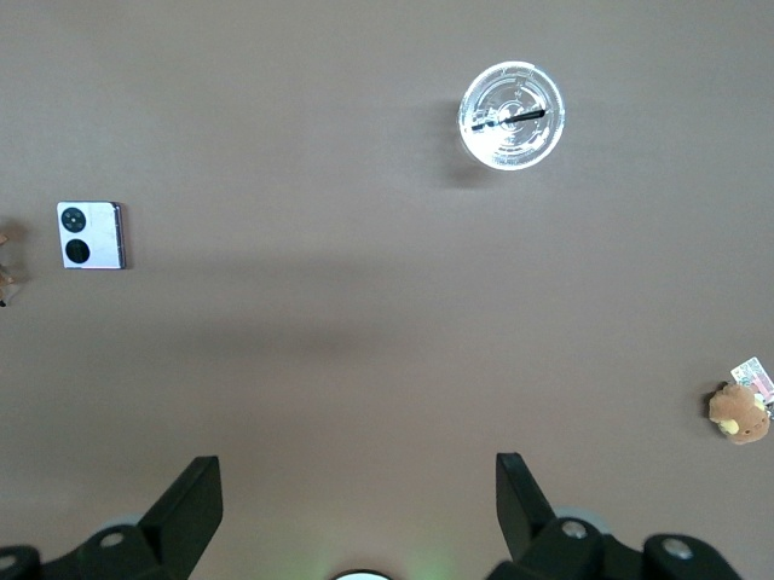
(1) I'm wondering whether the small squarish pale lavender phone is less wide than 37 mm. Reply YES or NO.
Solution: NO.
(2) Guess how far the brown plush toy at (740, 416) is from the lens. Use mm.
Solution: 589
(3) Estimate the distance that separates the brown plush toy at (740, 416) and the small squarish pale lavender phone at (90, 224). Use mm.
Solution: 862
